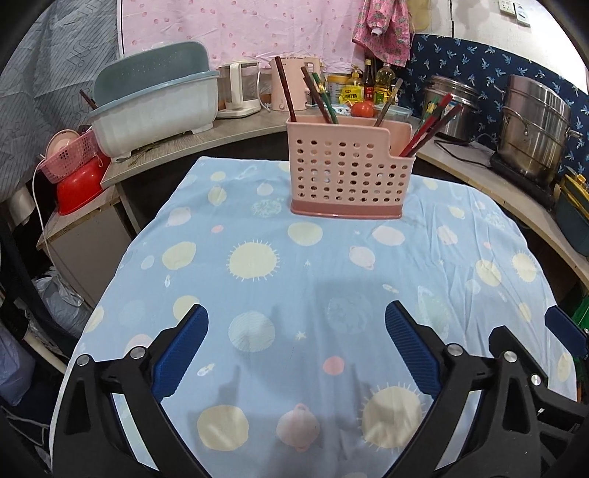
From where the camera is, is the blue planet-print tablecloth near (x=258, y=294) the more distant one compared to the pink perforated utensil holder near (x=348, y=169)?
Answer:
no
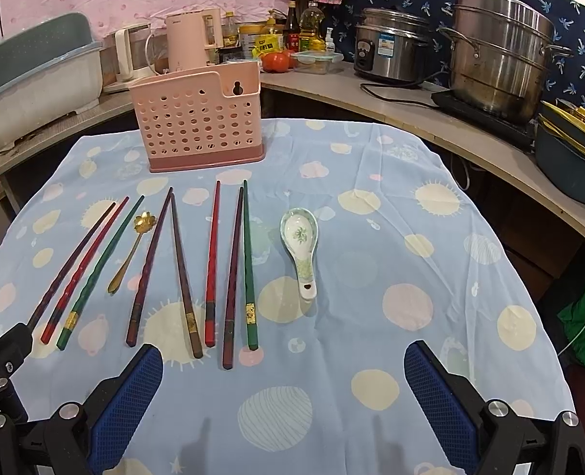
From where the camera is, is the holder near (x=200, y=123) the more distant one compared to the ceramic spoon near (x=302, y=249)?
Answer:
yes
